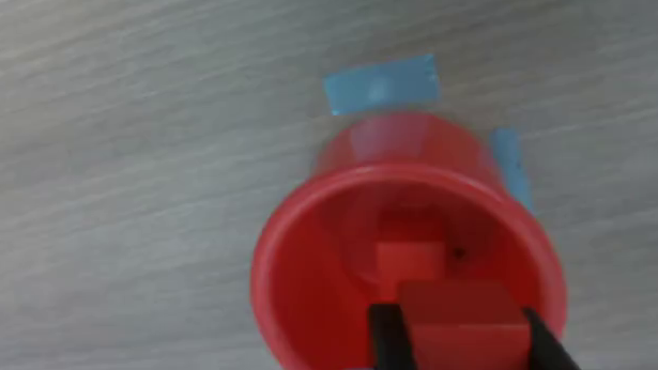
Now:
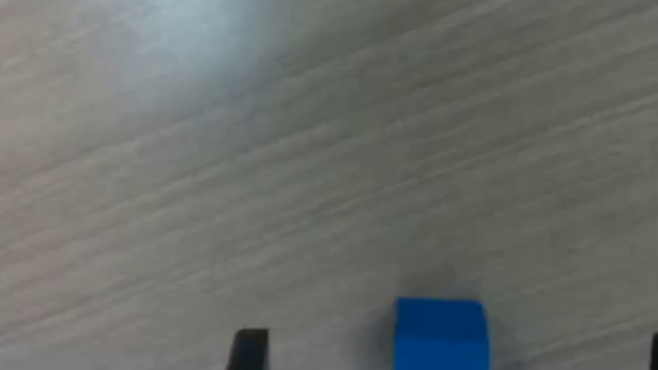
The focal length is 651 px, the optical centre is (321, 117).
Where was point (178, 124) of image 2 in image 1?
out of view
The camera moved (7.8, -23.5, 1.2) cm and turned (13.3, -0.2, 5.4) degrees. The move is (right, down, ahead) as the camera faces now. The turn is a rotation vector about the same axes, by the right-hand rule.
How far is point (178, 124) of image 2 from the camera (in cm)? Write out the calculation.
Match in image 1: out of view, so can't triangulate
Depth by eye ≈ 20.4 cm
